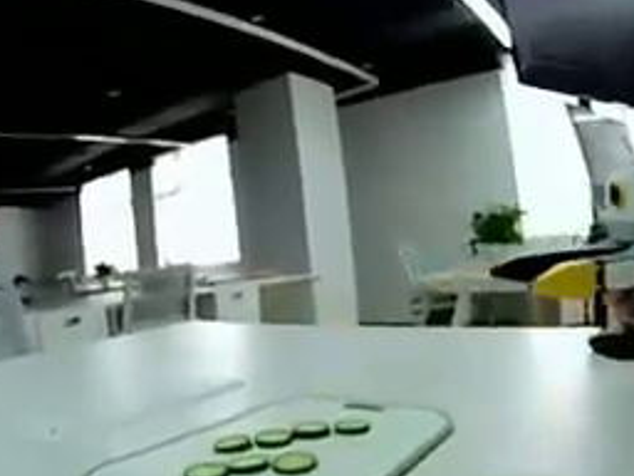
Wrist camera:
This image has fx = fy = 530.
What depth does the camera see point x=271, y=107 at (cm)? Looks like 491.4 centimeters.
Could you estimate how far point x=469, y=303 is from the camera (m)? Around 2.343 meters.
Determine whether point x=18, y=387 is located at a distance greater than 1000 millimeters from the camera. No.
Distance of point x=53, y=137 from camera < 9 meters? Yes.
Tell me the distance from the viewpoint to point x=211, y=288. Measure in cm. About 330.9 centimeters.
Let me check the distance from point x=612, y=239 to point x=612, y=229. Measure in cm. Around 1.0 centimeters, point to point.
